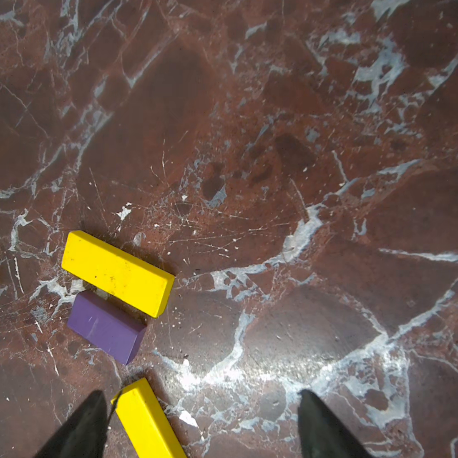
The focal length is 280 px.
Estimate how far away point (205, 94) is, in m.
0.196
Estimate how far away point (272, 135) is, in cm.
18.6
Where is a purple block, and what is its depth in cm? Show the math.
Position in the image: (99, 322)
Edge pixels: (72, 306), (139, 347)
Size in pixels = √((139 − 72)² + (347 − 306)²) = 79 px
True size ≈ 6.4 cm
Depth = focal length × true size / size in pixels = 280 × 6.4 / 79 = 22.7 cm
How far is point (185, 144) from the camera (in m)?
0.204
